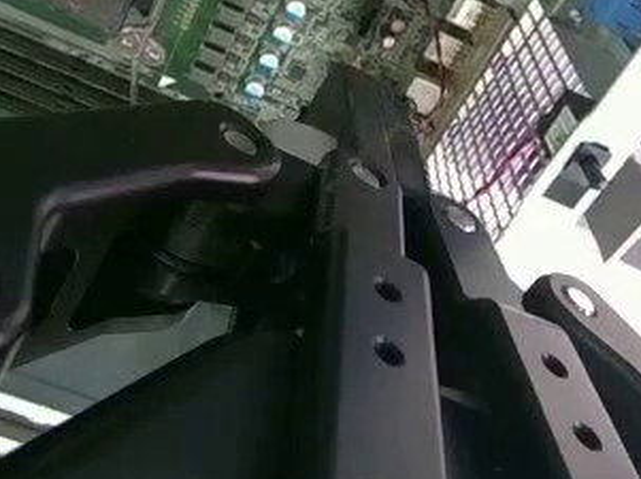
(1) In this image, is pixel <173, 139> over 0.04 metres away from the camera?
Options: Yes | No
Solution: Yes
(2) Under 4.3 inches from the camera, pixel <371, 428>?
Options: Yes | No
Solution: Yes
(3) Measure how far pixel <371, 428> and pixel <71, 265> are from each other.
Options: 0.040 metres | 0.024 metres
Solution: 0.040 metres
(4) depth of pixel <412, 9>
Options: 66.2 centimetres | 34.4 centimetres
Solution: 34.4 centimetres
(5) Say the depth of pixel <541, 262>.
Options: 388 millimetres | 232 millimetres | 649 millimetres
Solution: 232 millimetres
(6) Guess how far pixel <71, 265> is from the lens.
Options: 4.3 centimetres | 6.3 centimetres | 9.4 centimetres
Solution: 9.4 centimetres
